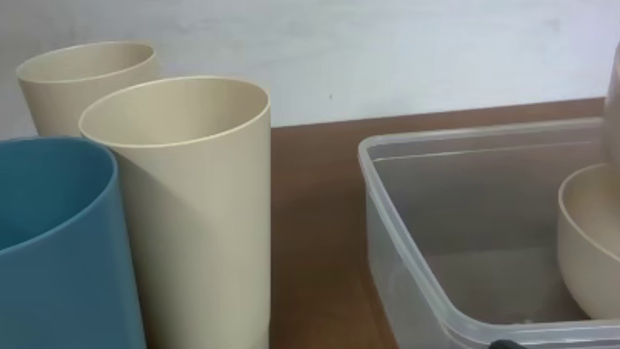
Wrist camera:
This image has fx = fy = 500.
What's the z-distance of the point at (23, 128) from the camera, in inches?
23.2 inches from the camera.
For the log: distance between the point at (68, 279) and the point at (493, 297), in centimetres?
Close to 29.3 centimetres.
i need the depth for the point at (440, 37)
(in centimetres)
It's about 64.0 centimetres away.
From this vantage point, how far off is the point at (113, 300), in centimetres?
I'd say 18.3 centimetres.
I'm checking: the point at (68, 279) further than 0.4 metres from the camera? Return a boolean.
false
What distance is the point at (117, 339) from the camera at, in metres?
Somewhere near 0.190 metres.
